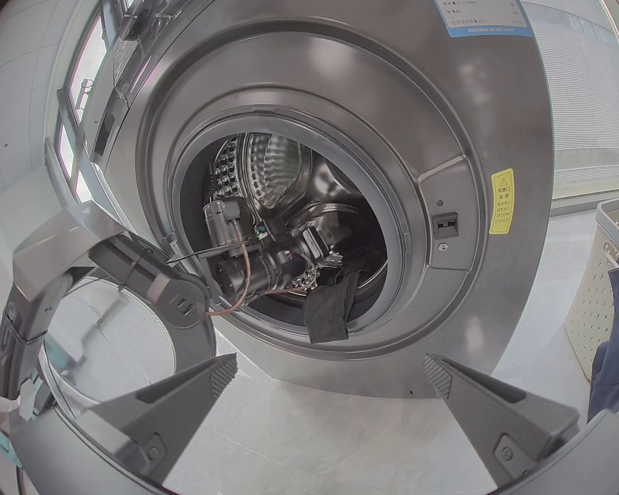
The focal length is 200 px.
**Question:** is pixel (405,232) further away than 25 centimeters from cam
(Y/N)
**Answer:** N

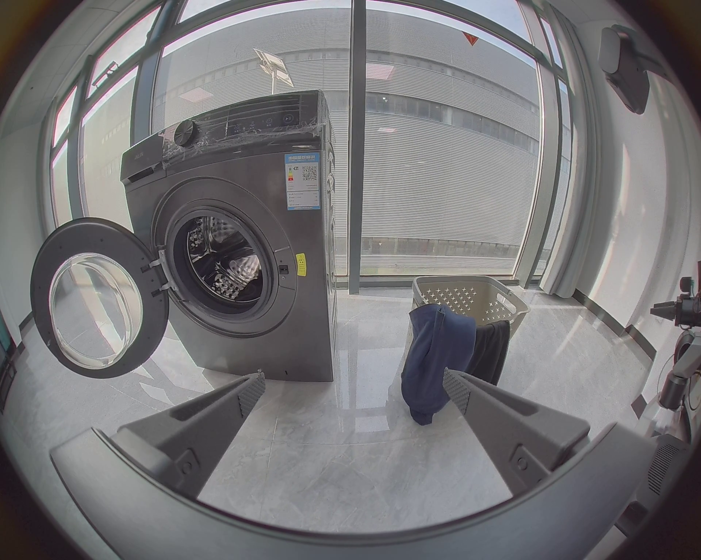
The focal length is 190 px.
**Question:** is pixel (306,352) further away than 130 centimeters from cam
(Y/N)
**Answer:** N

